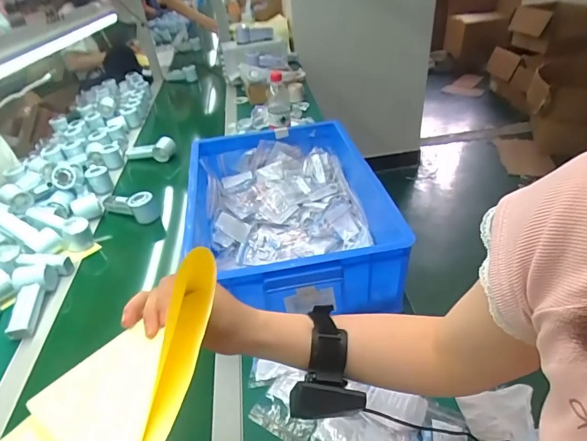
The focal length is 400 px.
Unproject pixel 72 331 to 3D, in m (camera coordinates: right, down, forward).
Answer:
(-0.712, 0.356, 1.286)

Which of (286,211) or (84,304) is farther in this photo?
(84,304)

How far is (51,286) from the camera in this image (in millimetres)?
782

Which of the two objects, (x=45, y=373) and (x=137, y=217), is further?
(x=45, y=373)

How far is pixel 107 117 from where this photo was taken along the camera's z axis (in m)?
1.374

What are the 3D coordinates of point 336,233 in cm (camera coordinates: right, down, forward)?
(8.4, 2.6, 78.7)

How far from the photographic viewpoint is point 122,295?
1317mm

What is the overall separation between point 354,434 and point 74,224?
0.705 meters

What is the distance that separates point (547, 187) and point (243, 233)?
0.634 m

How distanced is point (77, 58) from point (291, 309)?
1955mm

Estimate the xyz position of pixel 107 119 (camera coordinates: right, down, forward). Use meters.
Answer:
(-0.638, -0.346, 1.373)

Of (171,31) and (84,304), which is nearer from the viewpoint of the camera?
(84,304)

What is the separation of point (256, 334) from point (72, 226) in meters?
0.659

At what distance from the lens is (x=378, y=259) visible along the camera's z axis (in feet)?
1.915

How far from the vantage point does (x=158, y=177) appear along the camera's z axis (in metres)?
1.241

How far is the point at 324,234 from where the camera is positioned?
0.778 metres

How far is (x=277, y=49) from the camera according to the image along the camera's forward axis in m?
1.571

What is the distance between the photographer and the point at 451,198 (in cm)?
227.4

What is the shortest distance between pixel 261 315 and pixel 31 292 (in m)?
0.581

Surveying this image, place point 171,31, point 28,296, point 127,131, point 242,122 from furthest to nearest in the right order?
point 171,31, point 127,131, point 242,122, point 28,296

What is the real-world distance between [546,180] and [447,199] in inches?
84.35

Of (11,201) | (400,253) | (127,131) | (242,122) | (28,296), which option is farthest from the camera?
(127,131)

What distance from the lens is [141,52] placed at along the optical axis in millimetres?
1721
